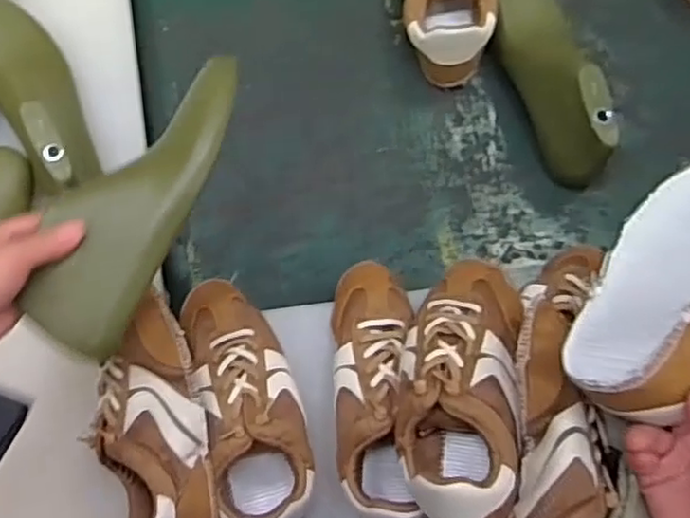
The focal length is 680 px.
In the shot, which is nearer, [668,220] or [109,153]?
[668,220]

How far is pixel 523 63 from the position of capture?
726mm

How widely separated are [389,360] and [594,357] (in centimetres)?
17.2

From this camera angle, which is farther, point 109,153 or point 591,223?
point 591,223

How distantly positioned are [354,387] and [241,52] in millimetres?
388

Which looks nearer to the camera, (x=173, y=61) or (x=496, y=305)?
(x=496, y=305)

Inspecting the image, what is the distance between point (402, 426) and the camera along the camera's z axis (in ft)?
1.741

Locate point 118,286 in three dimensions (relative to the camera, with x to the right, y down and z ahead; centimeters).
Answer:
(-16.0, 1.9, 45.7)

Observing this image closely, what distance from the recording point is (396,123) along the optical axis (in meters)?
0.745

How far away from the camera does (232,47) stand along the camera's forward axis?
0.737m

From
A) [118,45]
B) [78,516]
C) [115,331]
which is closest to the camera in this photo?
[115,331]

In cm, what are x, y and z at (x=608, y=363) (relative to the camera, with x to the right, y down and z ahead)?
(16.0, 6.6, 45.6)

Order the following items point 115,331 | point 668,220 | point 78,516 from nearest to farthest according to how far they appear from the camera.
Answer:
point 115,331 < point 668,220 < point 78,516

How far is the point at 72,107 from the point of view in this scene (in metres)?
0.639

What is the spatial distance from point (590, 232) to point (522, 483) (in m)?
0.328

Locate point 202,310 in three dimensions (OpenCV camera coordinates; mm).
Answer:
(-129, 46, 593)

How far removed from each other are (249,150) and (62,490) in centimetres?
39.3

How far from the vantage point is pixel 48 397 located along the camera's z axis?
60.9cm

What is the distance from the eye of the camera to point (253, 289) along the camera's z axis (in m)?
0.675

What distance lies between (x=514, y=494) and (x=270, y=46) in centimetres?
50.3

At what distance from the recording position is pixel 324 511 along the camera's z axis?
58.7cm

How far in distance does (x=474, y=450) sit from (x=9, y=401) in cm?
35.3

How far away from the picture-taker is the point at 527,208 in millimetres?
746
